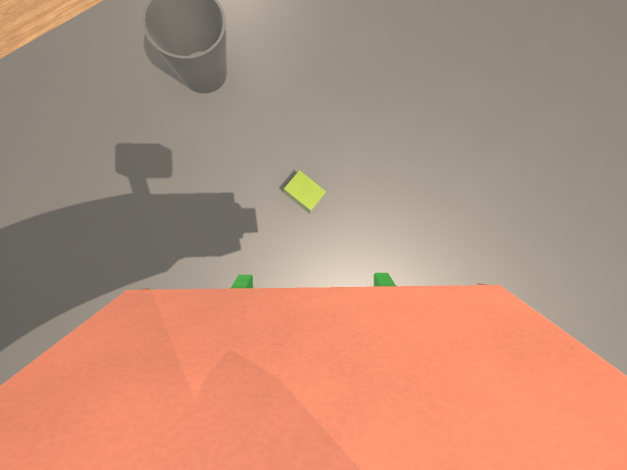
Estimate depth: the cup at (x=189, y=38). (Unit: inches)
16.7
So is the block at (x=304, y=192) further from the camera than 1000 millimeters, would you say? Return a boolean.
false
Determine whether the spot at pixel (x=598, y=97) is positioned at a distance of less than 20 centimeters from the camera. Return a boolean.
false
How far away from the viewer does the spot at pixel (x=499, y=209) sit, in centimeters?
46.5
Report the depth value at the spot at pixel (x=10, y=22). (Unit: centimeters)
135.5
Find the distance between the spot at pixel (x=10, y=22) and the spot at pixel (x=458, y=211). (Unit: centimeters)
185.4
